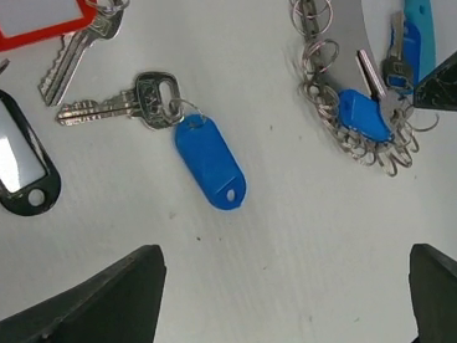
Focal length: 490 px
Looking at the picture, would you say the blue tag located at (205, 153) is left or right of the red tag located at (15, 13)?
right
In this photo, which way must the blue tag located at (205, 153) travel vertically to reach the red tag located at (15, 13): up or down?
up
